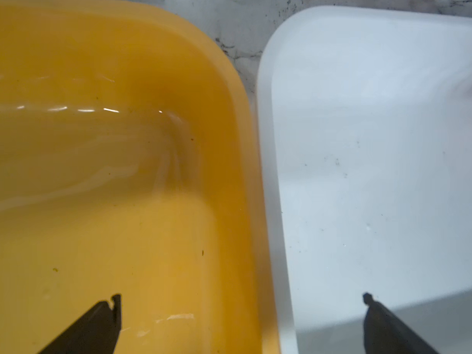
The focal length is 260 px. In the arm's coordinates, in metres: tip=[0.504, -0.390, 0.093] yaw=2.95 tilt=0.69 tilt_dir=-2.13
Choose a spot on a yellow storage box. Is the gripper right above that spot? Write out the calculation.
Yellow storage box: at (55, 52)
Where the gripper would land: (201, 270)
Gap right in the image ≈ -0.080 m
Gap up in the image ≈ 0.108 m
Image right, in the arm's axes = (cos(yaw), sin(yaw)) = (cos(2.95), sin(2.95)) = (-0.982, 0.190)
Image up, in the arm's axes = (-sin(yaw), cos(yaw)) = (-0.190, -0.982)
Move = gap right · image right + gap up · image up = -0.080 · (-0.982, 0.190) + 0.108 · (-0.190, -0.982) = (0.058, -0.121) m
New position = tip + move = (0.504, -0.390) + (0.058, -0.121) = (0.562, -0.511) m
Length of the move = √(0.058² + (-0.121)²) = 0.134 m
Lined up (within 0.02 m)? 0.134 ≥ 0.02, so no
